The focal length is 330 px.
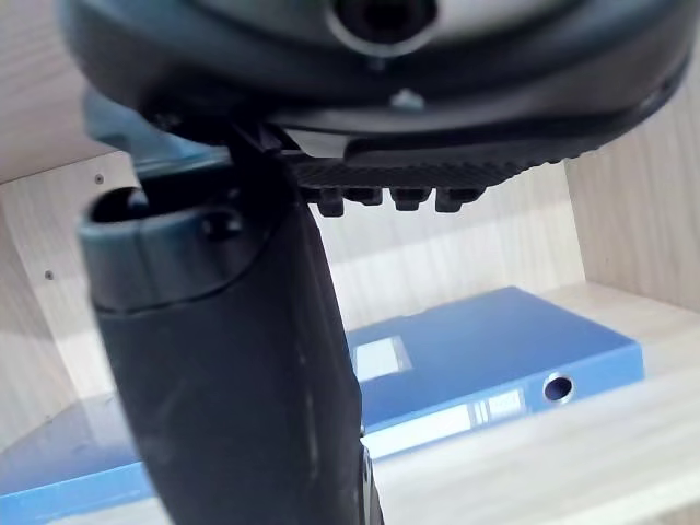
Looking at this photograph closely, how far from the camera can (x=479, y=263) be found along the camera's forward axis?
0.435 metres

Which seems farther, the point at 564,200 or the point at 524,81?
the point at 564,200

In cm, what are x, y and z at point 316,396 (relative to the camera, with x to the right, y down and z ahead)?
(-0.8, 2.6, 6.6)

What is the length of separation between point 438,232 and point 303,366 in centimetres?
38.3

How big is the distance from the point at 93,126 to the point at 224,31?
0.036m

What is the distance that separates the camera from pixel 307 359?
0.209 ft

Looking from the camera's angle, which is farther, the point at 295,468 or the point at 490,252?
the point at 490,252

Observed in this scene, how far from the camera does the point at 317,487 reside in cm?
6.4

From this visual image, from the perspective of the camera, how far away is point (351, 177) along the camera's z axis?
78 mm

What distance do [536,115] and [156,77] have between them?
0.061 m

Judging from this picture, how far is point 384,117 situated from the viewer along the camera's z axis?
5.4 cm

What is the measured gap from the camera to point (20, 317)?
38.0 centimetres

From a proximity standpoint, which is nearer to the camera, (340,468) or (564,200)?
(340,468)

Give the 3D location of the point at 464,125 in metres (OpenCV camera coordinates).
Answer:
(0.018, -0.024, 0.056)

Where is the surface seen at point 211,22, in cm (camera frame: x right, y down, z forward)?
(-2.0, -3.3, 4.5)

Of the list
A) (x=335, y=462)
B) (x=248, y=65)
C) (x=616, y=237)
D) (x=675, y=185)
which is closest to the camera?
(x=248, y=65)

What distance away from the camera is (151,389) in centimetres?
5.5

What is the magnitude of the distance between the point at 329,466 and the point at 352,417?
0.014 metres

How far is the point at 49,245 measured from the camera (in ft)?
1.312

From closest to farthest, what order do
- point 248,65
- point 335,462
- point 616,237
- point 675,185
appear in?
point 248,65 → point 335,462 → point 675,185 → point 616,237

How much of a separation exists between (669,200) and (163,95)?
393 mm

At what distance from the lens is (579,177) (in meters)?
0.394
